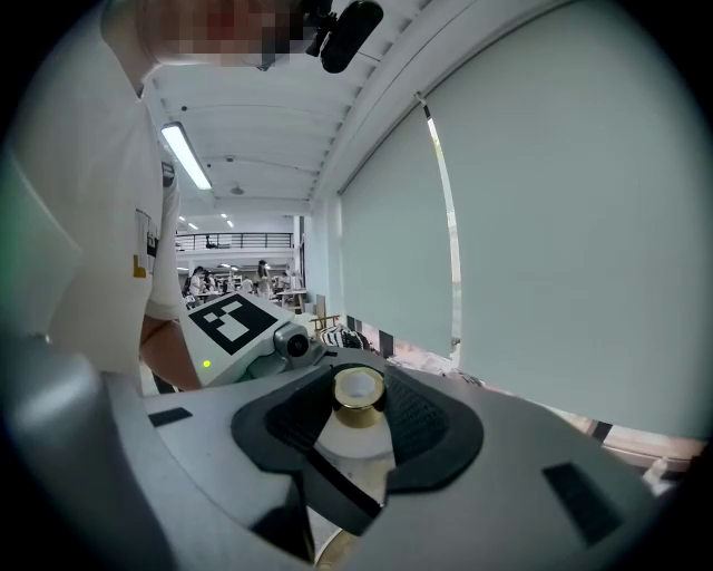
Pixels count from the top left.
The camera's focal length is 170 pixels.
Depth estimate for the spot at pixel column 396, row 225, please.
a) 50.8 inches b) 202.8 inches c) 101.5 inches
a
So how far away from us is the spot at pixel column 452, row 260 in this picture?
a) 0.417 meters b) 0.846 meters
b
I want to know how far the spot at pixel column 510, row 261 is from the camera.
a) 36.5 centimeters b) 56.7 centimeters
b
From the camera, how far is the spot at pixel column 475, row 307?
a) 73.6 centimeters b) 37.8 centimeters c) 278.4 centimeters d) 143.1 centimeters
a
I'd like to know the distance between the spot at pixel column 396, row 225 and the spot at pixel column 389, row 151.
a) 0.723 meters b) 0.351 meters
a
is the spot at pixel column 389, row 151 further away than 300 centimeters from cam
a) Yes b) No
b
